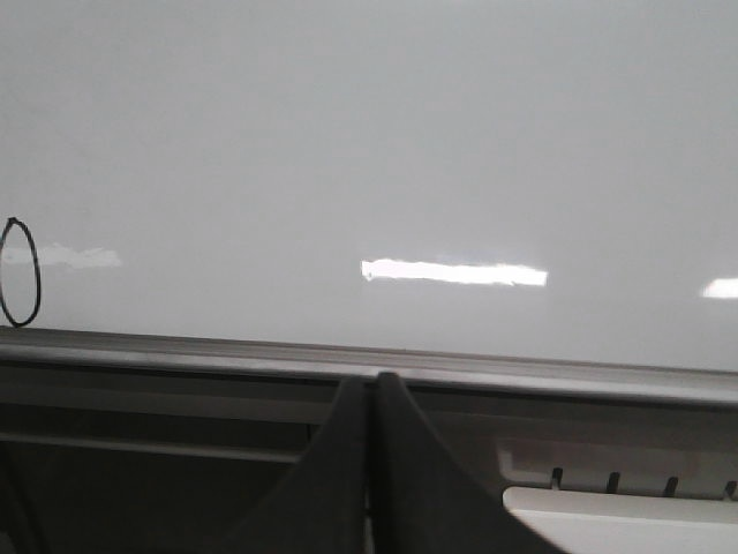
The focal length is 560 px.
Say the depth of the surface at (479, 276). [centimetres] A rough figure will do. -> 34 centimetres
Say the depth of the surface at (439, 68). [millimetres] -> 338 millimetres
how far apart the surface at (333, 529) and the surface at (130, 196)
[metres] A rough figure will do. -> 0.34 metres
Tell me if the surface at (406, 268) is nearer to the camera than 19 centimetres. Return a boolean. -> False
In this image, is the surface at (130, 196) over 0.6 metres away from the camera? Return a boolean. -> False
